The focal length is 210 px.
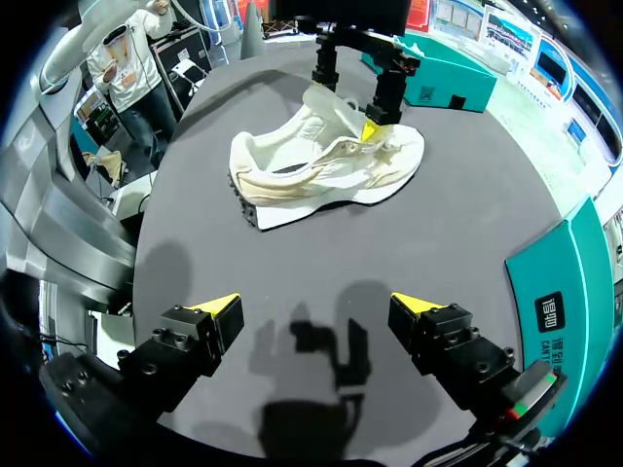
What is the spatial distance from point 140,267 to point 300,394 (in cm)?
32.3

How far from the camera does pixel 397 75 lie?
126mm

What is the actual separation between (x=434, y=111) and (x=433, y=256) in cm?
38.5

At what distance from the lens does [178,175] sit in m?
0.347

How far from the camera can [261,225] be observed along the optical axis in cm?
26.8

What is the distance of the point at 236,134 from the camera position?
1.265 feet

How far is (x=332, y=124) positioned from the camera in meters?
0.247

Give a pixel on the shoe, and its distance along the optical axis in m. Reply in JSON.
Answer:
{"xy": [321, 170], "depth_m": 0.213}

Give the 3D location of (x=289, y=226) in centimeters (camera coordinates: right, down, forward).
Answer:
(-3.5, 0.4, 27.7)

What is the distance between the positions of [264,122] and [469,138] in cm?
47.0

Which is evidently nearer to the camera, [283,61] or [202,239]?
[202,239]

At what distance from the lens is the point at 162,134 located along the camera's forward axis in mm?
1066

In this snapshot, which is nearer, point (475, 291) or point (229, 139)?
point (475, 291)

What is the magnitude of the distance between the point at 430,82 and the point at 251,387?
25.50 inches

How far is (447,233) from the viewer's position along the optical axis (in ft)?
0.835

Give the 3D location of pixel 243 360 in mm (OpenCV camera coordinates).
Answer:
(-86, 165, 197)

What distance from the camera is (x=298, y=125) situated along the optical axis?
24.8cm
